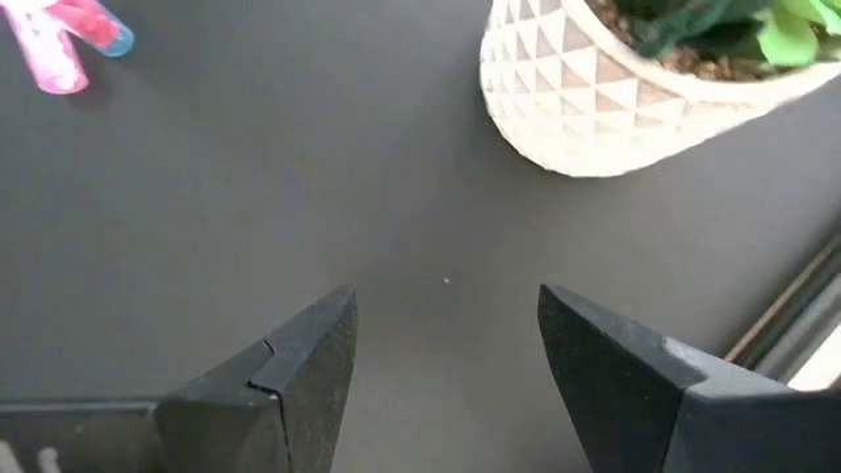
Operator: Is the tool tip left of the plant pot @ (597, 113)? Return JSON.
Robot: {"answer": true}
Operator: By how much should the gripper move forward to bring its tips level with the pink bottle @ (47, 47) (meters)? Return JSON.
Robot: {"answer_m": 0.169}
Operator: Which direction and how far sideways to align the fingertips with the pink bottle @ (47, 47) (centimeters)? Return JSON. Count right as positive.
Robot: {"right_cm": -22.2}
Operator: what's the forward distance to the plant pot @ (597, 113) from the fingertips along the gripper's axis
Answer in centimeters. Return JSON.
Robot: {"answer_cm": 7.8}
